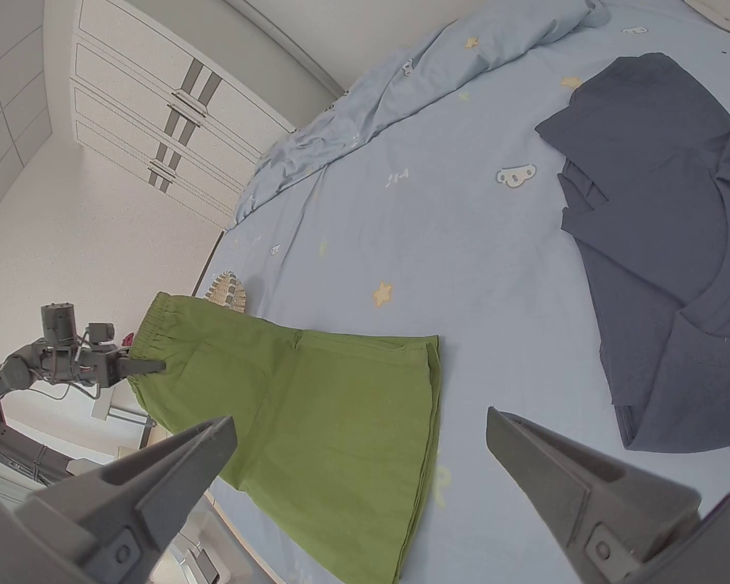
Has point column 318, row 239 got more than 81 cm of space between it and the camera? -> no
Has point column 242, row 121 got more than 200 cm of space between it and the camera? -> no
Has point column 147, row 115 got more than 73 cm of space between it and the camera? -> yes
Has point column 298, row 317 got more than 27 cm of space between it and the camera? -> yes
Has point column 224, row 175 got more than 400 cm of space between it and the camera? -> no
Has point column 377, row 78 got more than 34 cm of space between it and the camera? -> yes
